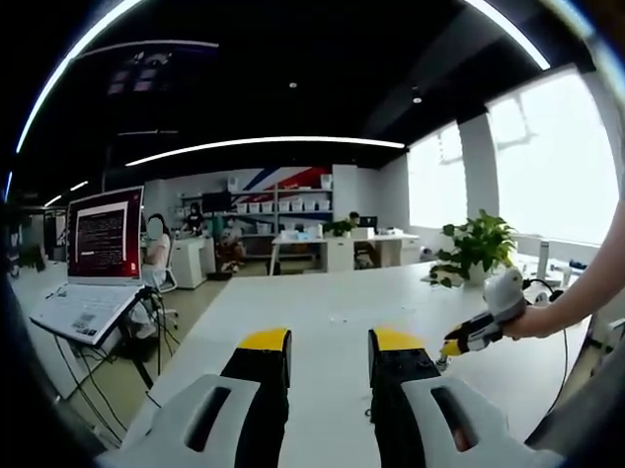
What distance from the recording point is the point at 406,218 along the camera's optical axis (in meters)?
4.73

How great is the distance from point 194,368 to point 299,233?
3508mm

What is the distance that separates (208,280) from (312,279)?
11.545ft

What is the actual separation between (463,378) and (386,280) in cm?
73.8

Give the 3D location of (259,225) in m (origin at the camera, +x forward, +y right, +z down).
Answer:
(5.307, -1.390, -0.219)

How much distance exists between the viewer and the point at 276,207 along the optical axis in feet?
17.73

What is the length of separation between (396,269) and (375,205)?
4.89 m

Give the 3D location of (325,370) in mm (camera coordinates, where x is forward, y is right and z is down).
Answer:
(372, 23, 289)

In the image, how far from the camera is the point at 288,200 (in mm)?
5475

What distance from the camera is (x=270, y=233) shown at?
5.36 metres

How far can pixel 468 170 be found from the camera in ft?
8.94

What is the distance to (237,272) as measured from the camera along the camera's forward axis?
4.28 metres

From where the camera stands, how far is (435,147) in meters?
3.60

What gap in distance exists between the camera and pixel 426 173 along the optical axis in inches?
158.54

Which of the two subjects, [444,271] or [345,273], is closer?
[444,271]

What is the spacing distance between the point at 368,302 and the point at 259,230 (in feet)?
15.95

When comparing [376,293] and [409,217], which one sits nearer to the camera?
[376,293]

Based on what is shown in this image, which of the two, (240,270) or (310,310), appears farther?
(240,270)

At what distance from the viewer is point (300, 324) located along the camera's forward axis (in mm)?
595

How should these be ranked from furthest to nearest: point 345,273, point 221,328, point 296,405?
point 345,273
point 221,328
point 296,405

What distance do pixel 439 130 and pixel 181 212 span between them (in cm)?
664.9

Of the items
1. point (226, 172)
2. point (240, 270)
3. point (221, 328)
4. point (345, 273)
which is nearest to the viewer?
point (221, 328)

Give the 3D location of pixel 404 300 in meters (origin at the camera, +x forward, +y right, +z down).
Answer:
(0.714, 0.349, 0.256)
